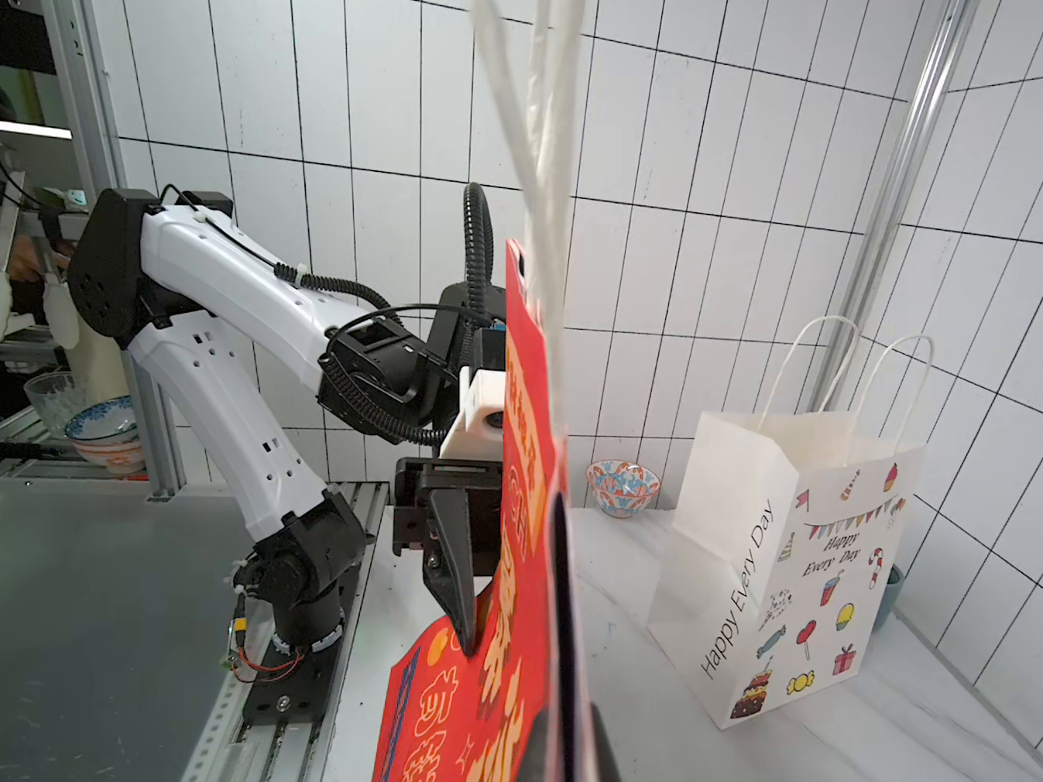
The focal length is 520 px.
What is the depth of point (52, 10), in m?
0.504
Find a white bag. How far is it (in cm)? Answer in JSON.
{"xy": [779, 555], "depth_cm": 44.4}
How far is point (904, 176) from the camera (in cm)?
73.4
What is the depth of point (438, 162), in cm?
64.0
